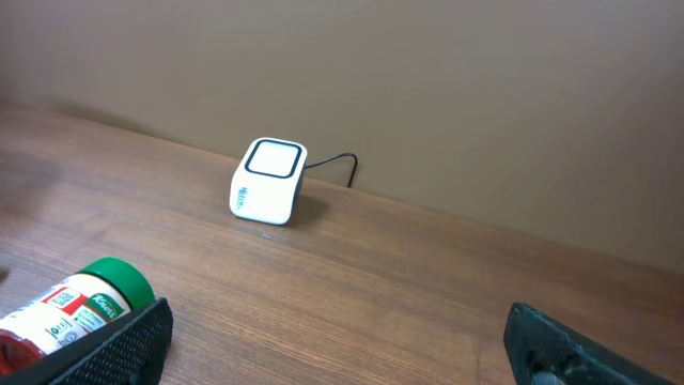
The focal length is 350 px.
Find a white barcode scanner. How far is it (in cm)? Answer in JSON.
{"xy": [269, 172], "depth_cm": 49.6}
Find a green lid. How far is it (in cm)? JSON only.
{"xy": [110, 268], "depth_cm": 27.3}
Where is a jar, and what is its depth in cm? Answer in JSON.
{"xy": [105, 292], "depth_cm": 25.6}
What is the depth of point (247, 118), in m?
0.67
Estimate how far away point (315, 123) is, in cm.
63.2
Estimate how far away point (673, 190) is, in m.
0.52
